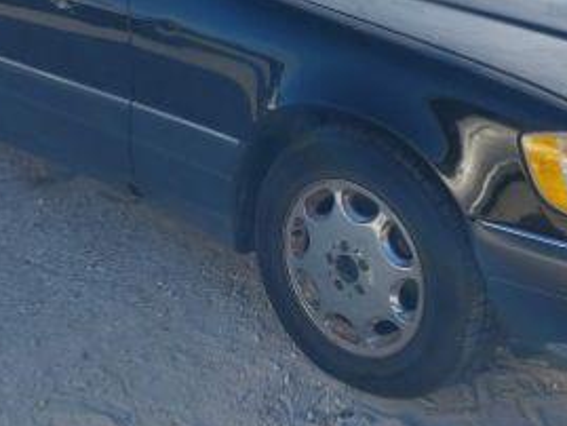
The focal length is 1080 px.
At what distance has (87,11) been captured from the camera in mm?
3383

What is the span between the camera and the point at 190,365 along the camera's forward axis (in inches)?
125

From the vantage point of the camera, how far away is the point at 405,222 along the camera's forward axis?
9.00 feet

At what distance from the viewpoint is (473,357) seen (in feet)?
9.21

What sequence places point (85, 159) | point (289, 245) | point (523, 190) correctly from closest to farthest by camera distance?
point (523, 190), point (289, 245), point (85, 159)

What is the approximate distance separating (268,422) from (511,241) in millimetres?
843

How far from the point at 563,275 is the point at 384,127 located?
555 mm

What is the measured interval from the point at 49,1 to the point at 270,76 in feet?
3.26

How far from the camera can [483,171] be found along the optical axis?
2563 millimetres

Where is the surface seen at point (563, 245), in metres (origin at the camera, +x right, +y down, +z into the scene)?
(0.64, 0.07, 2.50)

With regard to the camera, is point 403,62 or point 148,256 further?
point 148,256

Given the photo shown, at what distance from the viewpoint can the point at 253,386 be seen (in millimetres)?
3088

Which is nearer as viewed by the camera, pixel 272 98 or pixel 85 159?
pixel 272 98

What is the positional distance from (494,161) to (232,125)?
2.75ft

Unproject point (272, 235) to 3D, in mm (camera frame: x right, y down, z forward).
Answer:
(-30, 61, 3088)

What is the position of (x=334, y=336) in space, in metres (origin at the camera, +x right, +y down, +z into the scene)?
(0.14, 0.34, 3.07)

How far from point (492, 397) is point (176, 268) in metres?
1.19

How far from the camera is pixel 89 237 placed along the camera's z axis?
394cm

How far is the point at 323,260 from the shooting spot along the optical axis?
300 cm

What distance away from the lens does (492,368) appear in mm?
3166

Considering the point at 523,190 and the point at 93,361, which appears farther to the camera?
the point at 93,361

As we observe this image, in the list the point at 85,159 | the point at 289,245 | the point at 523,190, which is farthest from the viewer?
the point at 85,159

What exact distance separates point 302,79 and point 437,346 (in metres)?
0.77
